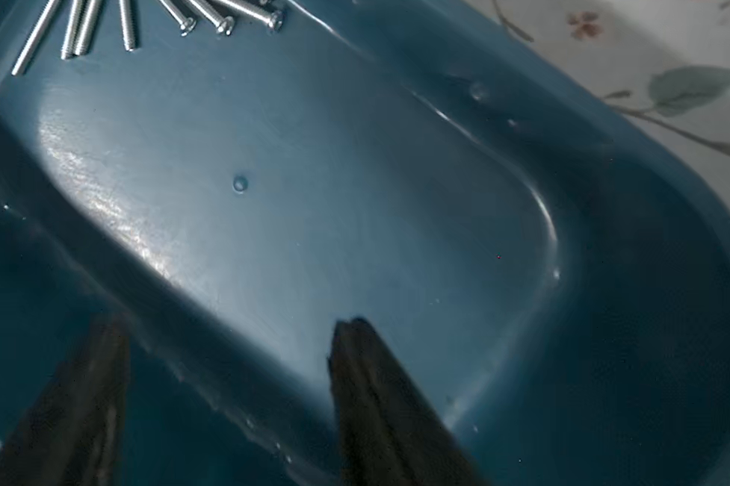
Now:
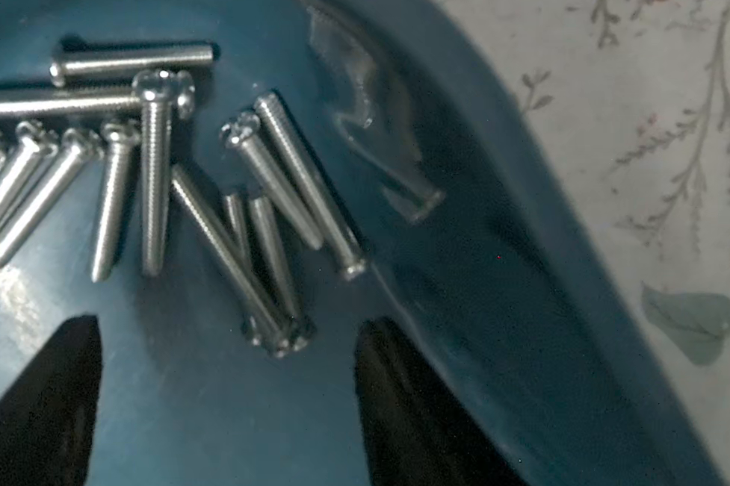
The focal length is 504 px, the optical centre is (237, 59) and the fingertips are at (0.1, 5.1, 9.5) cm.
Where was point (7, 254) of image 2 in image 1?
[87, 44]
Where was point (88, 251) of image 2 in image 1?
[120, 35]
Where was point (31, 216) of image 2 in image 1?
[92, 21]
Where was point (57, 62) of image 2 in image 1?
out of view
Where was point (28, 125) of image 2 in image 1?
out of view
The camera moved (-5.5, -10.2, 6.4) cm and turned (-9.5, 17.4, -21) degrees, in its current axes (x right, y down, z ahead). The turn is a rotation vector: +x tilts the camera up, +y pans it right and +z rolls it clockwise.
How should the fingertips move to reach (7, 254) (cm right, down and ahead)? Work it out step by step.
In image 1: (87, 44)
Lens distortion: small
Corrected for the turn = (87, 44) rotated by (9.5, -17.4, 21) degrees = (-71, -143)
Parallax in y = -143 − 254 = -397 px
Pixels from centre = -143 − 59 = -202 px
Depth = (focal length × move down − pixels from centre × move ahead) / parallax = (504 × (-10.2) − (-202) × 6.4) / (-397) = (-5140.8 − (-1292.8)) / (-397) = -3848 / (-397) = 9.7 cm
Right of the camera ≈ -4.4 cm
Down from the camera ≈ 3.5 cm
Offset = (right, down, depth) − fingertips = (-4.4, 3.5, 9.7) − (0.1, 5.1, 9.5) = (-4.5, -1.6, 0.2) cm
Is that point where the fingertips would close? maybe
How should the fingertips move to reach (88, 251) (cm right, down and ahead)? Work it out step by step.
In image 1: (120, 35)
Lens distortion: small
Corrected for the turn = (120, 35) rotated by (9.5, -17.4, 21) degrees = (-26, -136)
Parallax in y = -136 − 251 = -387 px
Pixels from centre = -136 − 59 = -195 px
Depth = (focal length × move down − pixels from centre × move ahead) / parallax = (504 × (-10.2) − (-195) × 6.4) / (-387) = (-5140.8 − (-1248)) / (-387) = -3892.8 / (-387) = 10.1 cm
Right of the camera ≈ -3.0 cm
Down from the camera ≈ 3.6 cm
Offset = (right, down, depth) − fingertips = (-3.0, 3.6, 10.1) − (0.1, 5.1, 9.5) = (-3.1, -1.5, 0.6) cm
Is that point where the fingertips would close? maybe
